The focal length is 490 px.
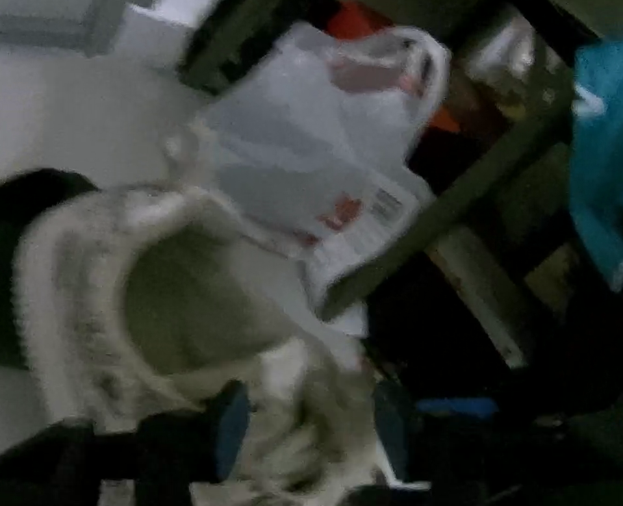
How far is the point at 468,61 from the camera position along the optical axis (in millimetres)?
879

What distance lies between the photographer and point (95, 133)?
438mm

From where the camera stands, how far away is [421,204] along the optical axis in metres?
0.431

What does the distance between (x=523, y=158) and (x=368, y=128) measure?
136mm

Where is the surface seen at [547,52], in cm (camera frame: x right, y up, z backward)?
(44.9, 38.8, -78.3)

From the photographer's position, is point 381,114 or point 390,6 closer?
point 381,114

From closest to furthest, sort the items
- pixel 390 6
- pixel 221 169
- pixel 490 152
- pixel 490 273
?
pixel 490 152, pixel 221 169, pixel 490 273, pixel 390 6

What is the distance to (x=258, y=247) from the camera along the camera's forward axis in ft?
1.610

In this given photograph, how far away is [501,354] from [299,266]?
231 mm

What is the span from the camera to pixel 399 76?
0.399 m

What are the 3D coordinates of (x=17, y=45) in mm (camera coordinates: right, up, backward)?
(-333, 241, -435)

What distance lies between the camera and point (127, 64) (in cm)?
55.5

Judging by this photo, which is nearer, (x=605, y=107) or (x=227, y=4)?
(x=605, y=107)

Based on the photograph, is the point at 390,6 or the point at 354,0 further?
the point at 390,6

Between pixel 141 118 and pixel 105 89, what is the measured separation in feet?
0.191

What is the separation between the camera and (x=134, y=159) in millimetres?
452

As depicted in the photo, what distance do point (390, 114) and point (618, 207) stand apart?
208 mm

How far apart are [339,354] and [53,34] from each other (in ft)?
1.580

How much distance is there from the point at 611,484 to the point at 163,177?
46.6 cm

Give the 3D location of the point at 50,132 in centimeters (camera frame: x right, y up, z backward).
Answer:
(-24.5, 11.6, -39.6)

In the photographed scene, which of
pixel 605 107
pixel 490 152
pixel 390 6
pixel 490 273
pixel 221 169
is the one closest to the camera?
pixel 605 107

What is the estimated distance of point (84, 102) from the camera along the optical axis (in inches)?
17.92

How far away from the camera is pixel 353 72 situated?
0.424 meters
